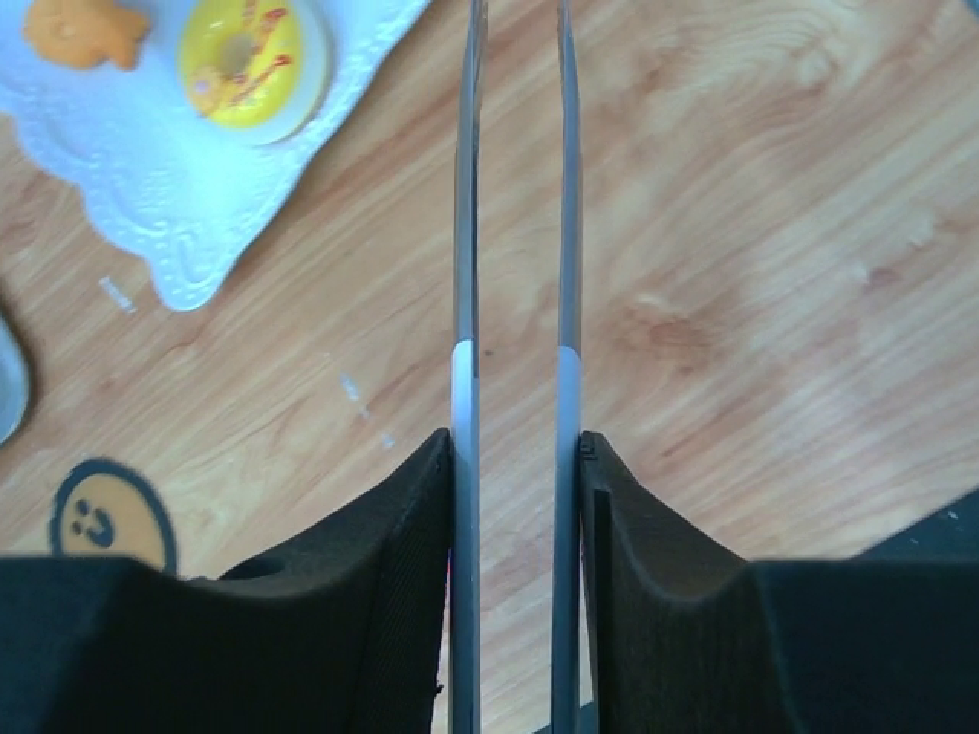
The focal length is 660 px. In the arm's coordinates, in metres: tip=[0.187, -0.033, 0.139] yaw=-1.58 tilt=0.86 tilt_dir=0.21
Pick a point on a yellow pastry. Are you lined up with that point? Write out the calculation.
Yellow pastry: pixel (254, 42)
Going straight down, the gripper lands at: (614, 398)
Offset right in the picture ≈ -0.145 m
Offset up in the picture ≈ 0.149 m
Picture right, in the arm's axes = (cos(yaw), sin(yaw)) = (cos(-1.58), sin(-1.58)) = (-0.009, -1.000)
Picture up, in the arm's axes = (-sin(yaw), cos(yaw)) = (1.000, -0.009)
Move = offset right · picture right + offset up · picture up = -0.145 · (-0.009, -1.000) + 0.149 · (1.000, -0.009) = (0.150, 0.144) m
Goal = tip + move = (0.187, -0.033) + (0.150, 0.144) = (0.337, 0.111) m
Length of the move = √(0.150² + 0.144²) = 0.208 m
Lined up (within 0.02 m)? 0.208 ≥ 0.02, so no
